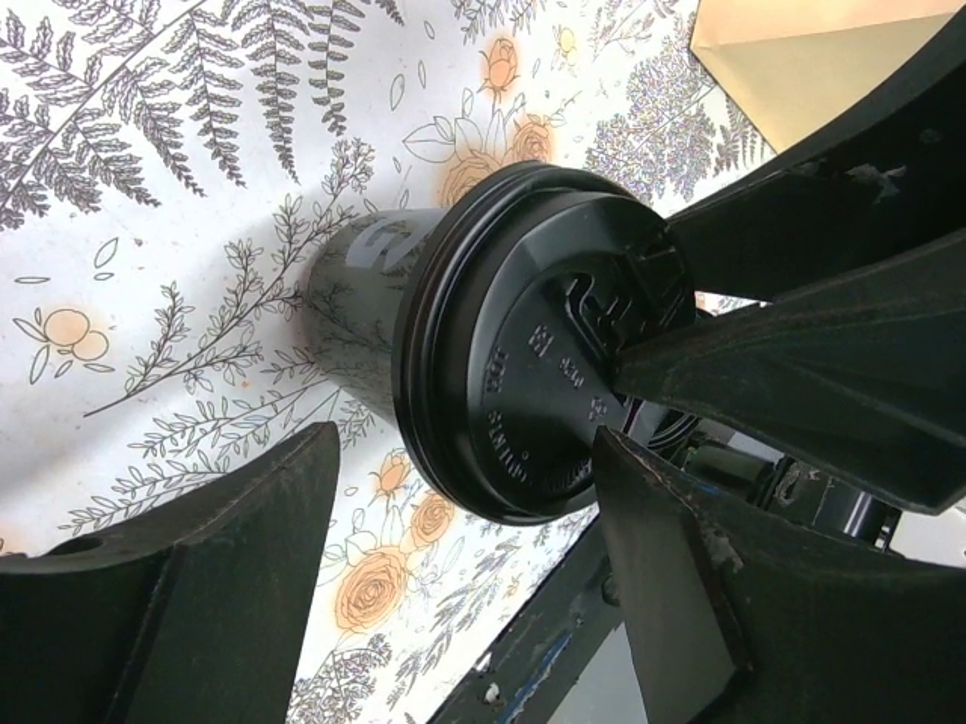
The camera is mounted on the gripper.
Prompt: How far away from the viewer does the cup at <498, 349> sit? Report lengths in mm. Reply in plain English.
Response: The camera is 124 mm from the cup at <498, 349>.

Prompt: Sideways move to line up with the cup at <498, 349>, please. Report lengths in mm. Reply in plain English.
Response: 7 mm to the right, roughly.

